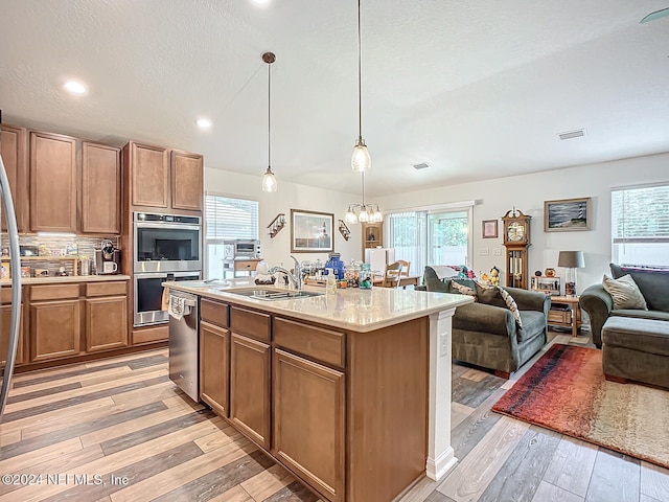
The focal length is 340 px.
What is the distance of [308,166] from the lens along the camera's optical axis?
5.39m

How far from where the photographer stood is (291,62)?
8.89 ft

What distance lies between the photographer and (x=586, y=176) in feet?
16.4

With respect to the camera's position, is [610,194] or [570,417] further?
[610,194]

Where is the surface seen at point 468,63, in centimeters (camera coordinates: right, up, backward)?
(105, 147, -266)

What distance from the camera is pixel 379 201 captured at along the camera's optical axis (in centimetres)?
765

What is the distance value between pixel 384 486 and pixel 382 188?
589 centimetres

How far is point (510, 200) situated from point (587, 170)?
110 cm

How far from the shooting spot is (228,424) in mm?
2395

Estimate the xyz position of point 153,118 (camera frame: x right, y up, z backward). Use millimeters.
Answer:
(-1888, 1377, -3543)

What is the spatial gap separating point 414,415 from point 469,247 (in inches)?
196

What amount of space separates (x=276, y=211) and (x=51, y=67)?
3.66m

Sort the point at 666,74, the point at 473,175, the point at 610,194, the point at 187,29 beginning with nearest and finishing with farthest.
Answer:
the point at 187,29 → the point at 666,74 → the point at 610,194 → the point at 473,175

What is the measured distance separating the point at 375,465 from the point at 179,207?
3752mm

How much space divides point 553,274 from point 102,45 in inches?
234

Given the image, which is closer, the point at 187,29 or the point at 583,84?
the point at 187,29

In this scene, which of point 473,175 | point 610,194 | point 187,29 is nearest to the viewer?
point 187,29

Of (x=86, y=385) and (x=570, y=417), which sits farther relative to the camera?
(x=86, y=385)

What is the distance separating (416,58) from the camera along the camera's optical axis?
259 cm

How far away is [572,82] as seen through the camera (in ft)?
9.50

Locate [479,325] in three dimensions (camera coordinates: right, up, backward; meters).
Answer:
(1.37, -0.71, -3.21)

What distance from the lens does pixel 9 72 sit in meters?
2.67

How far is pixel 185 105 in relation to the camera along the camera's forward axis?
3328 mm
